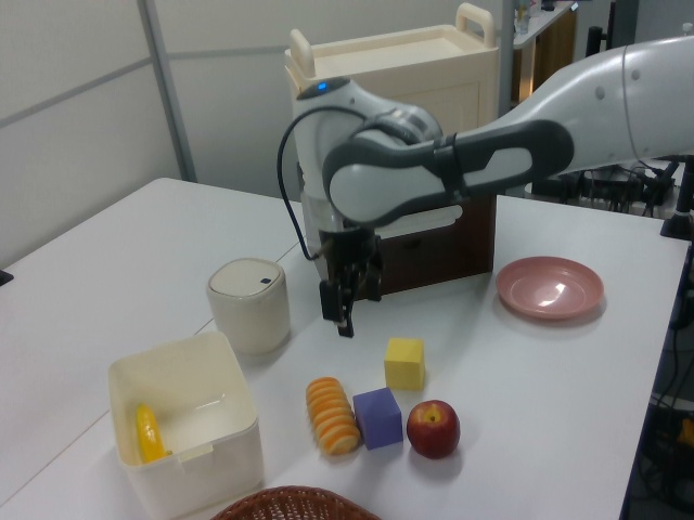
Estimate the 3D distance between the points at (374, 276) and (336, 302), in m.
0.115
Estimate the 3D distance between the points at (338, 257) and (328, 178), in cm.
18.8
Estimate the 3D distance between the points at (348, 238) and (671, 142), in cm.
38.8
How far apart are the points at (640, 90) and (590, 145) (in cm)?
6.2
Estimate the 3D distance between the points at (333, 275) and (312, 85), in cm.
24.9
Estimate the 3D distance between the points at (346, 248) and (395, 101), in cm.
19.8
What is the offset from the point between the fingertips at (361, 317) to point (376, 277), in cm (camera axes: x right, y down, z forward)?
2.2, -5.8, 0.4
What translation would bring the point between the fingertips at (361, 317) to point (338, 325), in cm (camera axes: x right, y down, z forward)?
-3.2, 0.6, -5.3
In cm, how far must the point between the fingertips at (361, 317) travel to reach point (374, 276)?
6.2
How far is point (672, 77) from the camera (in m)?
0.574
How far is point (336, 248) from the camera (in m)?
0.852
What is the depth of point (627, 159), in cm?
62.9
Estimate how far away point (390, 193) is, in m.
0.667
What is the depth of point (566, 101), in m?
0.606
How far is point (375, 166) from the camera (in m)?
0.661
